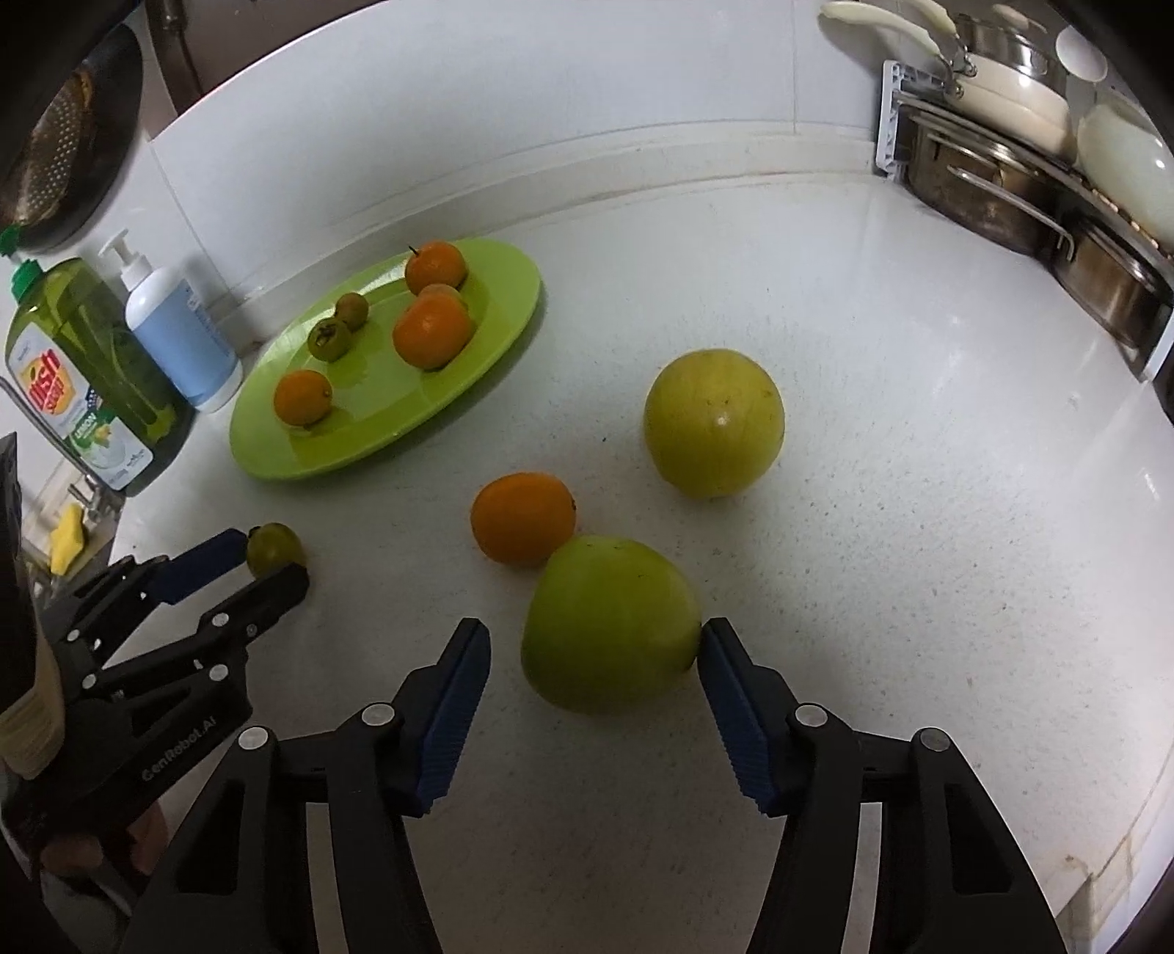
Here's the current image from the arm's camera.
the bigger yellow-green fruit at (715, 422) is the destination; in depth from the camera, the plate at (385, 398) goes closer
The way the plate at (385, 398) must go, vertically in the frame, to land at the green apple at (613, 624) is down.
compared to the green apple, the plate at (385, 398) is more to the left in this shot.
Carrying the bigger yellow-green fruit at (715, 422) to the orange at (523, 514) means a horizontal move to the left in the frame.
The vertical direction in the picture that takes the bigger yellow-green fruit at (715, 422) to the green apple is down.
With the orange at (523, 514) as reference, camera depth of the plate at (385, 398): farther.
